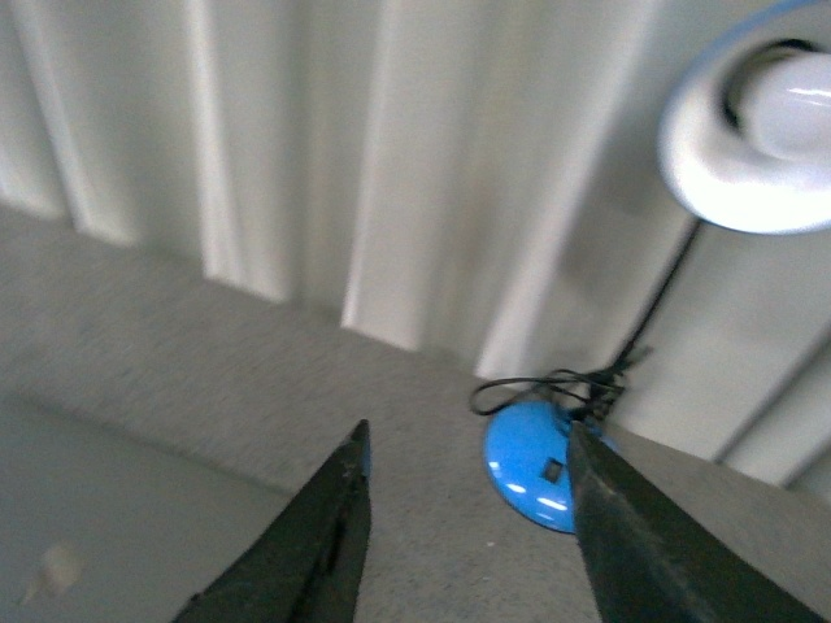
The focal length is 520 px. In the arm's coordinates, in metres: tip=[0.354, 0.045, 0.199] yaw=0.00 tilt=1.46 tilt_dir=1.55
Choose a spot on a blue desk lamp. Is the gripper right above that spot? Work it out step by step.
Blue desk lamp: pixel (745, 126)
Where the gripper would land: below the picture
Offset right in the picture ≈ 0.154 m
Offset up in the picture ≈ 0.196 m
Picture right, in the arm's axes = (cos(yaw), sin(yaw)) = (cos(0.00), sin(0.00)) = (1.000, 0.000)
Picture up, in the arm's axes = (-sin(yaw), cos(yaw)) = (0.000, 1.000)
Move = offset right × picture right + offset up × picture up = 0.154 × (1.000, 0.000) + 0.196 × (0.000, 1.000) = (0.154, 0.196) m
Goal = tip + move = (0.354, 0.045) + (0.154, 0.196) = (0.508, 0.241) m
Length of the move = √(0.154² + 0.196²) = 0.249 m
Lined up (within 0.02 m)? 0.249 ≥ 0.02, so no
